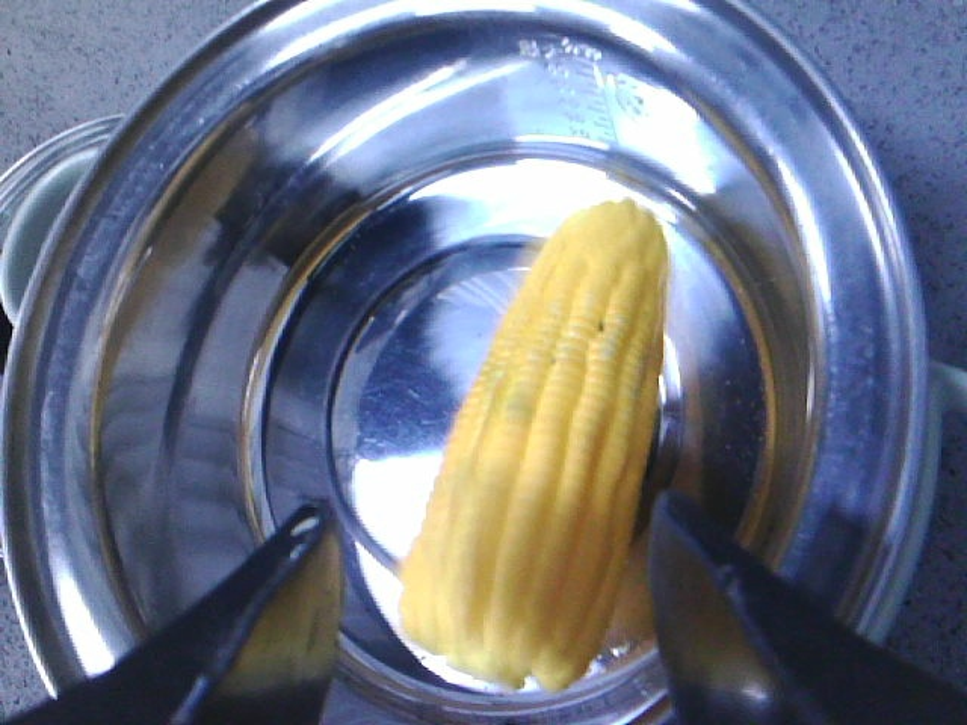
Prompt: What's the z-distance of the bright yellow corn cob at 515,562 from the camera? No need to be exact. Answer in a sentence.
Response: Looking through the camera, the bright yellow corn cob at 515,562 is about 17 cm away.

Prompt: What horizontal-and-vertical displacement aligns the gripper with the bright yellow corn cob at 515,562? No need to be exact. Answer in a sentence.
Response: For the TCP to aim directly at the bright yellow corn cob at 515,562, the required in-plane correction is 1 cm to the right and 4 cm down.

